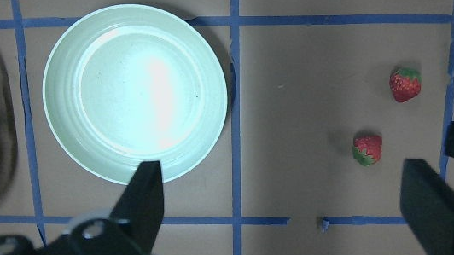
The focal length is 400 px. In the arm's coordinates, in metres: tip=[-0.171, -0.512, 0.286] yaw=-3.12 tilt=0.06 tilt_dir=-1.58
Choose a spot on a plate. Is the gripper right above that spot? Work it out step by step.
Plate: pixel (135, 89)
Spot straight below the gripper: (268, 71)
Gap right in the picture ≈ -0.147 m
Gap up in the picture ≈ -0.017 m
Picture right, in the arm's axes = (cos(yaw), sin(yaw)) = (cos(-3.12), sin(-3.12)) = (-1.000, -0.022)
Picture up, in the arm's axes = (-sin(yaw), cos(yaw)) = (0.022, -1.000)
Move = gap right × picture right + gap up × picture up = -0.147 × (-1.000, -0.022) + (-0.017) × (0.022, -1.000) = (0.147, 0.020) m
Target = tip + move = (-0.171, -0.512) + (0.147, 0.020) = (-0.024, -0.492) m
Distance to move = √(0.147² + 0.020²) = 0.148 m
Lined up (within 0.02 m)? 0.148 ≥ 0.02, so no
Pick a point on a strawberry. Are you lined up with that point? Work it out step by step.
Strawberry: pixel (405, 81)
Spot straight below the gripper: (268, 71)
Gap right in the picture ≈ 0.140 m
Gap up in the picture ≈ -0.009 m
Picture right, in the arm's axes = (cos(yaw), sin(yaw)) = (cos(-3.12), sin(-3.12)) = (-1.000, -0.022)
Picture up, in the arm's axes = (-sin(yaw), cos(yaw)) = (0.022, -1.000)
Move = gap right × picture right + gap up × picture up = 0.140 × (-1.000, -0.022) + (-0.009) × (0.022, -1.000) = (-0.140, 0.006) m
Target = tip + move = (-0.171, -0.512) + (-0.140, 0.006) = (-0.311, -0.506) m
Distance to move = √((-0.140)² + 0.006²) = 0.140 m
Lined up (within 0.02 m)? 0.140 ≥ 0.02, so no
